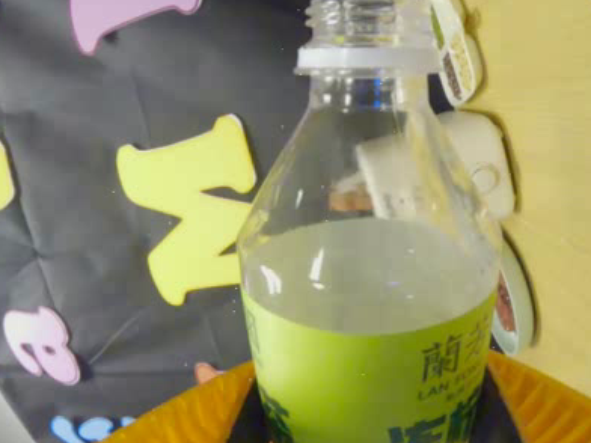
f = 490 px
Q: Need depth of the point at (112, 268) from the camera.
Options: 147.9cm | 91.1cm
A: 91.1cm
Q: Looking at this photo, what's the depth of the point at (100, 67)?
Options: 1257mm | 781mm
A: 781mm
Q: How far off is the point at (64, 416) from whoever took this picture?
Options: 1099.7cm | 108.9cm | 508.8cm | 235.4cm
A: 108.9cm
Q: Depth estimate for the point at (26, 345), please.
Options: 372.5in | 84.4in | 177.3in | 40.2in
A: 40.2in
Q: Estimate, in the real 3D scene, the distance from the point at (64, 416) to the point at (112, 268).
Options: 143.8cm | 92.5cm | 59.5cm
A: 59.5cm
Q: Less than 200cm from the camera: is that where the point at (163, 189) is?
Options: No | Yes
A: Yes
